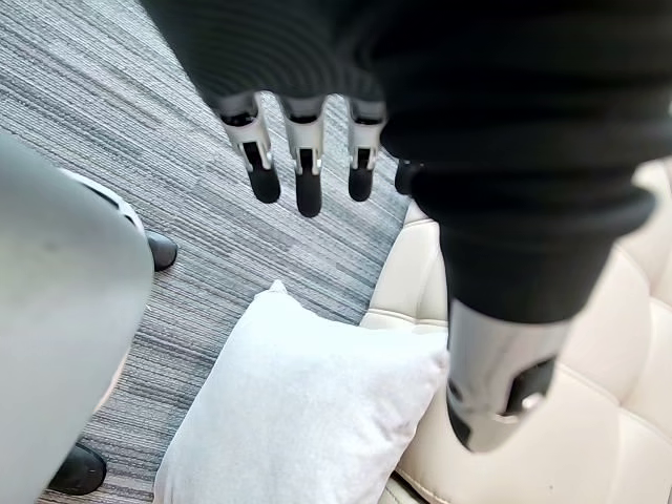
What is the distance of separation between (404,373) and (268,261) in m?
0.371

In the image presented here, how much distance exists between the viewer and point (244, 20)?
0.062 m

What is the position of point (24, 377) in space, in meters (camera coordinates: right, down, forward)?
(-0.148, 0.054, 0.145)

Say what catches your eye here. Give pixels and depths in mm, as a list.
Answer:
- white cushion (306, 419): 331 mm

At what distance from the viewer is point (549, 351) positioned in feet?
0.233

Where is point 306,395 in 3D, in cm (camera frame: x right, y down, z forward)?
(-4.4, 14.8, 34.8)

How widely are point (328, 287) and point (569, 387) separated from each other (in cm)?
43.0

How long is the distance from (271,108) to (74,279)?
56.1 centimetres

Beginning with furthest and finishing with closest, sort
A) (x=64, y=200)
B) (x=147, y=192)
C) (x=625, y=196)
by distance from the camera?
(x=147, y=192) > (x=64, y=200) > (x=625, y=196)

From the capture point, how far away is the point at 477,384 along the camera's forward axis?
8.3cm

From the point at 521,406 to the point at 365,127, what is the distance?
11.7 centimetres

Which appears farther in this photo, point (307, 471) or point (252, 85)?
point (307, 471)

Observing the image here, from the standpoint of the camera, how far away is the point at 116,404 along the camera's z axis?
478 millimetres

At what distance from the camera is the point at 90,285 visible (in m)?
0.168

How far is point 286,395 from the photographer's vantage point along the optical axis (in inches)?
14.31

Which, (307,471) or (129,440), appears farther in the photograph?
(129,440)

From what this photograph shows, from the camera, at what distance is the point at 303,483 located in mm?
299

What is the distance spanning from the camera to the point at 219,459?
37.9 centimetres
